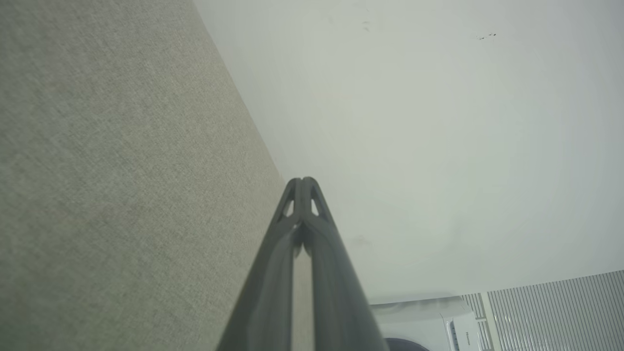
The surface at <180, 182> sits twenty-one centimetres from the camera.
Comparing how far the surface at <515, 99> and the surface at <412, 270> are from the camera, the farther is the surface at <412, 270>.
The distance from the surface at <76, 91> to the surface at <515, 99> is eighty centimetres.
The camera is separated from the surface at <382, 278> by one hundred two centimetres.
